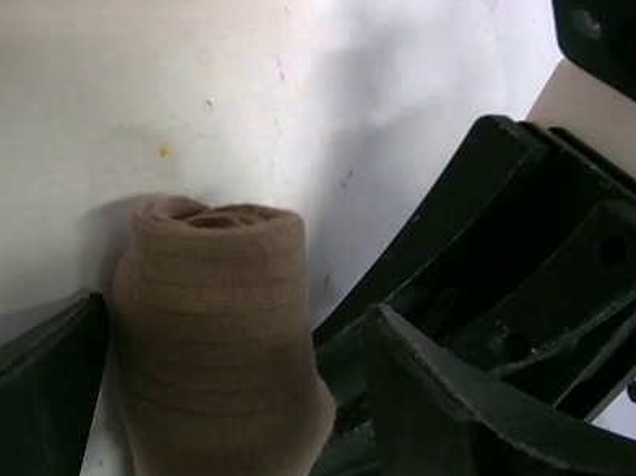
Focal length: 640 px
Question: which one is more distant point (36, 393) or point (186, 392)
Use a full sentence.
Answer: Depth comparison of point (36, 393) and point (186, 392): the farther is point (186, 392).

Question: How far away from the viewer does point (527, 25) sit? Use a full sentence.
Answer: The picture puts point (527, 25) at a depth of 419mm.

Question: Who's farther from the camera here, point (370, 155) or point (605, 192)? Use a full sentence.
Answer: Between point (370, 155) and point (605, 192), the more distant from the lens is point (370, 155).

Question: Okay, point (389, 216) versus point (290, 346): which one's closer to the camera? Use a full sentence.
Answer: Measured from the camera, the closer of point (389, 216) and point (290, 346) is point (290, 346).

